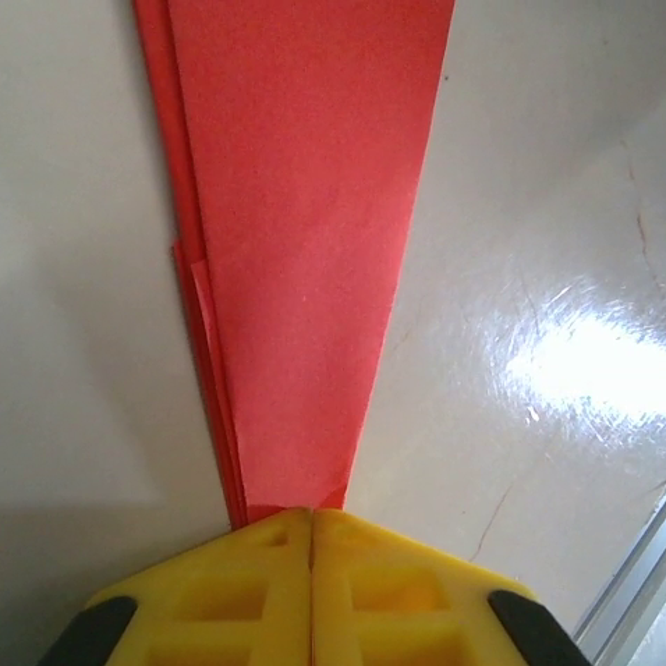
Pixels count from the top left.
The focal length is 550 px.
Is the red paper @ column 304, row 98 beyond where the jaws end up after a 3 cm advance along their pointing direction? True or false? False
What left-right and up-down translation of the end effector aligns it with the red paper @ column 304, row 98, leaving depth alone? Left 0.1 cm, then up 6.9 cm
